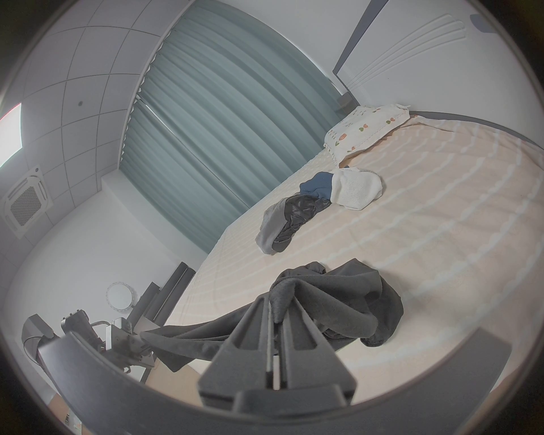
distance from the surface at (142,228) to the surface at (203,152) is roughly 1.93 metres
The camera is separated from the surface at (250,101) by 1.27 metres.
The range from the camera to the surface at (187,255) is 2.60 metres.
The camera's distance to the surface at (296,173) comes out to 1.24 metres.
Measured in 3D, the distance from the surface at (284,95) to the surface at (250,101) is 0.35 metres.
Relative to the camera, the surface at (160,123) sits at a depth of 1.50 metres.
